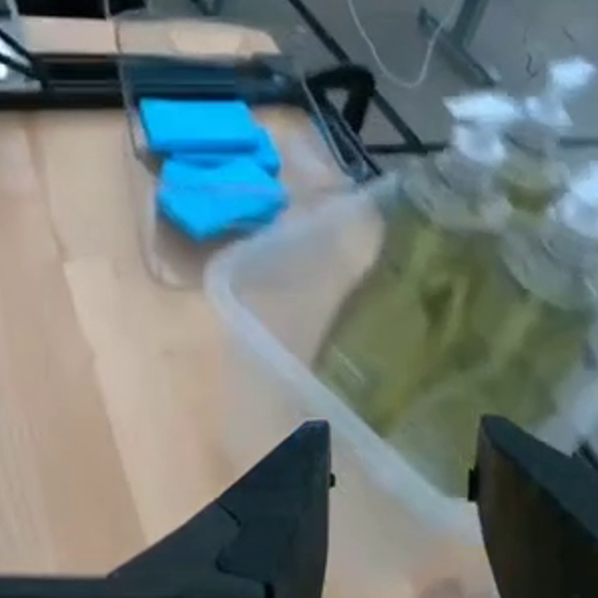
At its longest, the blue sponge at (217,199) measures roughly 11 cm.
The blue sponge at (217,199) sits 56 cm from the camera.
